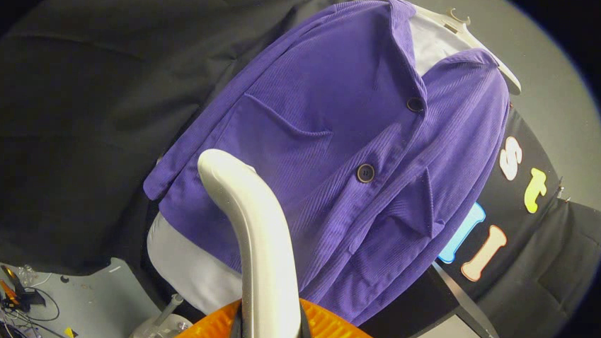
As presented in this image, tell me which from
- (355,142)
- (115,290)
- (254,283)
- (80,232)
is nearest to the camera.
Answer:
(254,283)

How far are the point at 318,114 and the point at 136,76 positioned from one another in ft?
2.084

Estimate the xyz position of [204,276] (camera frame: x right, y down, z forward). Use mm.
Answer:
(-115, 149, 236)

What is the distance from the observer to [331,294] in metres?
0.231

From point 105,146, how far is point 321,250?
75.3cm

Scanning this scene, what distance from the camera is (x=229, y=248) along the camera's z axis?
0.766 feet

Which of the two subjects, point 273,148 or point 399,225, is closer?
point 399,225

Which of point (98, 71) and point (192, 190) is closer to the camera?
point (192, 190)

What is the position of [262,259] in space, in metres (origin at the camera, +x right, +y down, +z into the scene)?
(-0.019, 0.053, 0.110)

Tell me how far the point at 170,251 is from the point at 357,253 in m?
0.232

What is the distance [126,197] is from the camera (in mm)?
682

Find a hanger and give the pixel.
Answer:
(452, 23)

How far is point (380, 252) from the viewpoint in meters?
0.229

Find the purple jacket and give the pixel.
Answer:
[350, 150]

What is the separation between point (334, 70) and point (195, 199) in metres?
0.240

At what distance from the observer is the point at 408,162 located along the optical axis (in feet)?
0.752

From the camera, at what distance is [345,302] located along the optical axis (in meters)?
0.228

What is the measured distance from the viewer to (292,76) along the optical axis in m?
0.259

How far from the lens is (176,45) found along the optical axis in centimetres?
56.3

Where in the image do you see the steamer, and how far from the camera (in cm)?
[254,249], 11.4 cm
